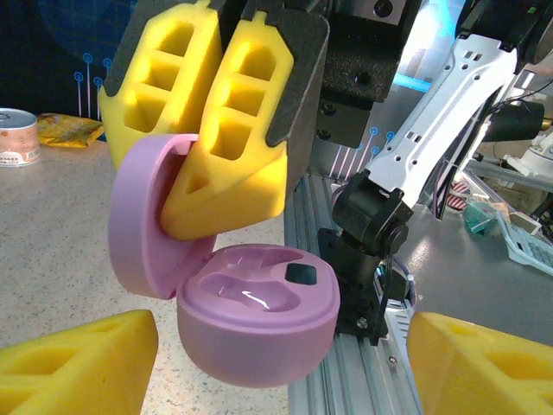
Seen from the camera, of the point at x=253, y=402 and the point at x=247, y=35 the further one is the point at x=253, y=402.
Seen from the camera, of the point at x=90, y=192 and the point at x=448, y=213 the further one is the point at x=448, y=213.
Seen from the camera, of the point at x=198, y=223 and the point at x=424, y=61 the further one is the point at x=424, y=61.
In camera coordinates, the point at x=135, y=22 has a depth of 9.8 cm.
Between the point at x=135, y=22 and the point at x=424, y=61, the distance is 65.2 cm.
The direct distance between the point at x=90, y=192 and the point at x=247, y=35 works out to 48.7 cm.
